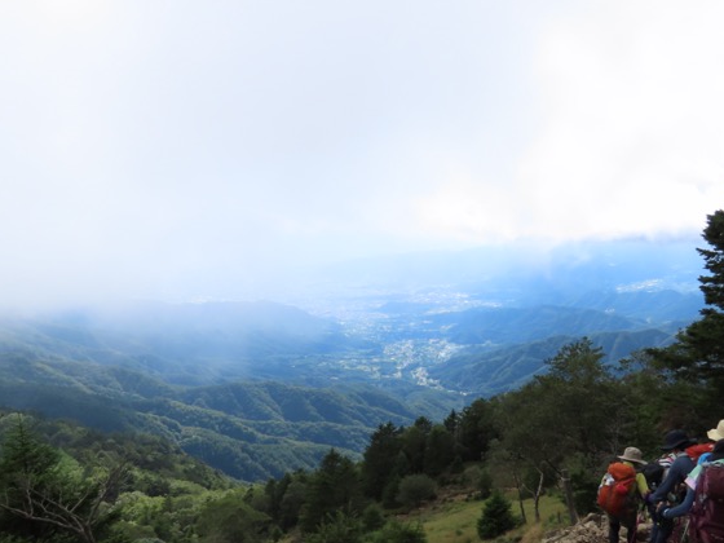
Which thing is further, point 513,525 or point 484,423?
point 484,423

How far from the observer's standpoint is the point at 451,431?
71.7 meters

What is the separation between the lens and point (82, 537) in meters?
11.4

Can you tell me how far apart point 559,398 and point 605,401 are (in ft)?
7.13

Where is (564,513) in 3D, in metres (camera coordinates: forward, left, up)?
(26.41, -12.71, -15.16)

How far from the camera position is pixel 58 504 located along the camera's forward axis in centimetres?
1010

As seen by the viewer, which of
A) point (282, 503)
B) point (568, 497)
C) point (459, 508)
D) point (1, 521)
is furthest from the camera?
point (282, 503)

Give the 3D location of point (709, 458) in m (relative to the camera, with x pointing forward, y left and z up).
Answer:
(5.40, -4.55, -2.44)

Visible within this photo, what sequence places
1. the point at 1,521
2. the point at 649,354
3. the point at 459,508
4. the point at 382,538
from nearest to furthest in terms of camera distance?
the point at 1,521 → the point at 649,354 → the point at 382,538 → the point at 459,508

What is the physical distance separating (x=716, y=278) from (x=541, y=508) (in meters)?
25.9

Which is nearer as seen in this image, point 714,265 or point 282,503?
point 714,265

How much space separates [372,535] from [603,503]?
92.9ft

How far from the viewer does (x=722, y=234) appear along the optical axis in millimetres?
12363

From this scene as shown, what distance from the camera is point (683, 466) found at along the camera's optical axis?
605 centimetres

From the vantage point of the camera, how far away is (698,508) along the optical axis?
5057 millimetres

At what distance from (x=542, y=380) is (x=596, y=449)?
4371 millimetres

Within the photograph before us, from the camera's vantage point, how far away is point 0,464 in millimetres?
7156

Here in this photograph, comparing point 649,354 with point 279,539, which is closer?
point 649,354

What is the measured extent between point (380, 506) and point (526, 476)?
29.9 meters

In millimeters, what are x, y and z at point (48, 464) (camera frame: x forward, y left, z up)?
(12970, 8322, -5284)

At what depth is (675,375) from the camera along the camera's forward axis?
47.1ft

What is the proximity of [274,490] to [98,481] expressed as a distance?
68.0 m

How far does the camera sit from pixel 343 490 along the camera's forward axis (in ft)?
166
